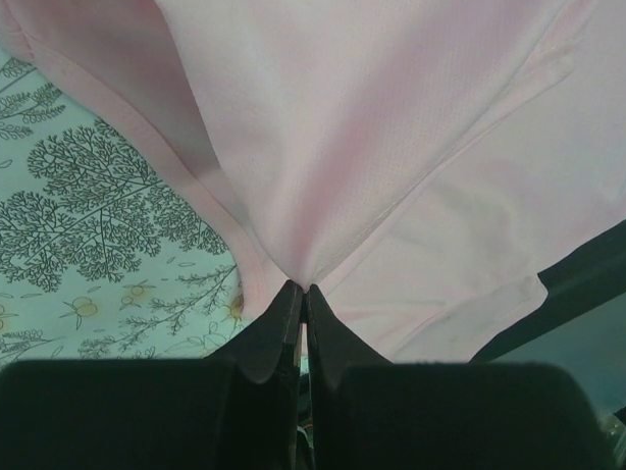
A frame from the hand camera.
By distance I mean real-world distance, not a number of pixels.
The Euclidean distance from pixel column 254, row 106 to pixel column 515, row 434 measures 148 mm.
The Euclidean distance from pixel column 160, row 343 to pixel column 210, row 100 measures 174 mm.
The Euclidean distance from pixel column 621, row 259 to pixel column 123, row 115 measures 465 mm.
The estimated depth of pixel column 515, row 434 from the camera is 30 mm.
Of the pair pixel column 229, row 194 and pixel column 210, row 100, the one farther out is pixel column 229, row 194.
